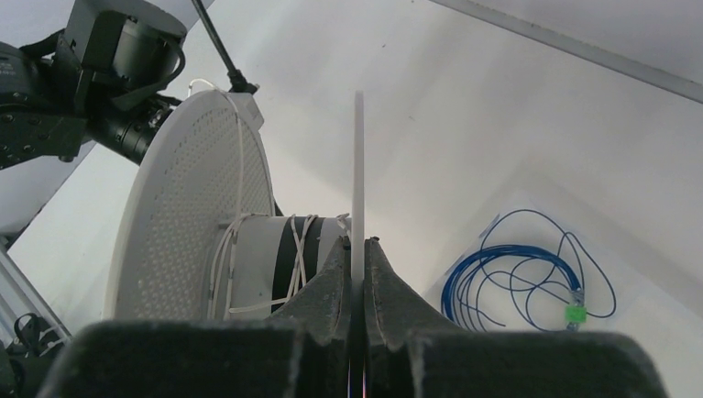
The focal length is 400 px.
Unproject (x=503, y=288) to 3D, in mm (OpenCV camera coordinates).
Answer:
(167, 98, 429)

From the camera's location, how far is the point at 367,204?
511mm

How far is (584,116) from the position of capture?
467 millimetres

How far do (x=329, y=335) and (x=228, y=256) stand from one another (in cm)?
10.8

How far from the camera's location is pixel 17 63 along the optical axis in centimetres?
28.0

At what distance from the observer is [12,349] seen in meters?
0.577

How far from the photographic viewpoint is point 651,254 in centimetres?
40.3

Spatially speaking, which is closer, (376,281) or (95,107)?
(376,281)

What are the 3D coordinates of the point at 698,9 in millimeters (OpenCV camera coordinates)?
(346, -189, 381)

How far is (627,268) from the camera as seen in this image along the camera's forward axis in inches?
15.95

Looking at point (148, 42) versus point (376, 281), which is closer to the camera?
point (376, 281)

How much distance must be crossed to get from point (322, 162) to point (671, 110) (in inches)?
16.82

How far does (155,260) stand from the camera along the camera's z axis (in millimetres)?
123

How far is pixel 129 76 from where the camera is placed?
30.1 centimetres

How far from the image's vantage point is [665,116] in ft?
1.448

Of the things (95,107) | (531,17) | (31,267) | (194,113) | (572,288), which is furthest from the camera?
(31,267)

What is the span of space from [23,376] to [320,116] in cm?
50.2

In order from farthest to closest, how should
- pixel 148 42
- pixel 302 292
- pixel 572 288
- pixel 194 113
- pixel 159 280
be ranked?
pixel 572 288 > pixel 148 42 > pixel 194 113 > pixel 159 280 > pixel 302 292

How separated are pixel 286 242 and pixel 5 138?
231 mm

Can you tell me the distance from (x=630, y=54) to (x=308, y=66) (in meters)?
0.432

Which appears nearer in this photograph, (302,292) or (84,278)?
(302,292)

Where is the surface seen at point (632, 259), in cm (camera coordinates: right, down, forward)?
(29.8, 6.4, 40.6)

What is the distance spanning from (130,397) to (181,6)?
84.9cm
